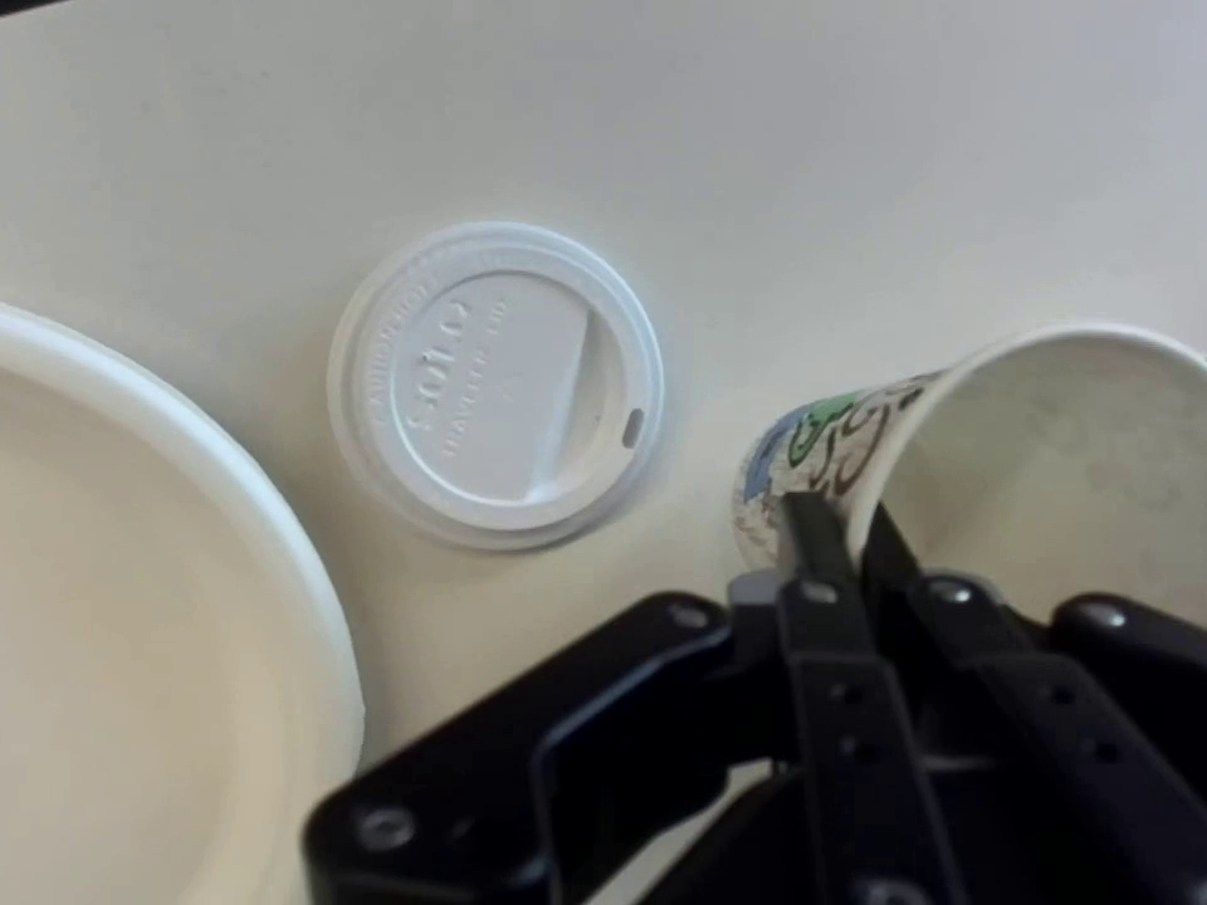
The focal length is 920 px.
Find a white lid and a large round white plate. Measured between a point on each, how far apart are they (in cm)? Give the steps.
White lid: pixel (494, 356), depth: about 24.2 cm
Large round white plate: pixel (108, 702), depth: about 23.6 cm
Gap in the image plane: about 13.2 cm
Depth gap = 24.2 - 23.6 = 0.6 cm
Total distance = sqrt(gap in the image plane^2 + depth gap^2) = sqrt(13.2^2 + 0.6^2) = 13.2 cm
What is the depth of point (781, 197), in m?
0.277
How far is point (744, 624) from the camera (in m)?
0.128
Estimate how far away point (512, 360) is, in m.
0.244
